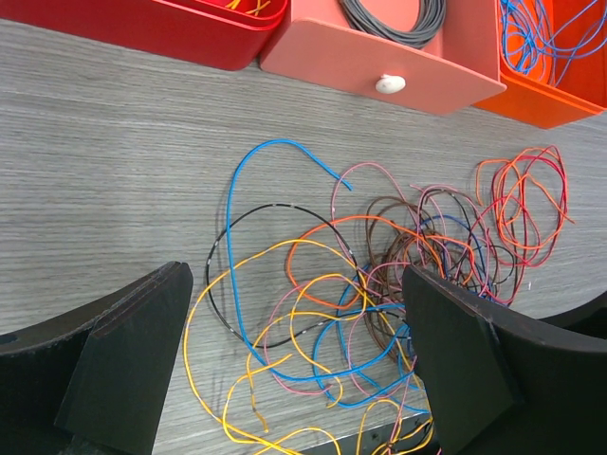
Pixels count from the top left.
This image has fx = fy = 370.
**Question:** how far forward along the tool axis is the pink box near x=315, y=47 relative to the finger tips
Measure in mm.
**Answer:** approximately 158 mm

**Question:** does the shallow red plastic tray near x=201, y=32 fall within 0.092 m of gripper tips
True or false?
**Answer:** false

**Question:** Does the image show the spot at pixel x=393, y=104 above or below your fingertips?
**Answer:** above

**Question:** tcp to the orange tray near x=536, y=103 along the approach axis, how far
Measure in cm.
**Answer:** approximately 23.8 cm

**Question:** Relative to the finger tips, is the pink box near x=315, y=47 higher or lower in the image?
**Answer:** higher

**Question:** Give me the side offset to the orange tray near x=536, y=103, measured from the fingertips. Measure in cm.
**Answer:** right: 23.0 cm

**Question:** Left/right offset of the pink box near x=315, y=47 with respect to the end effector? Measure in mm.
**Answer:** right: 12 mm

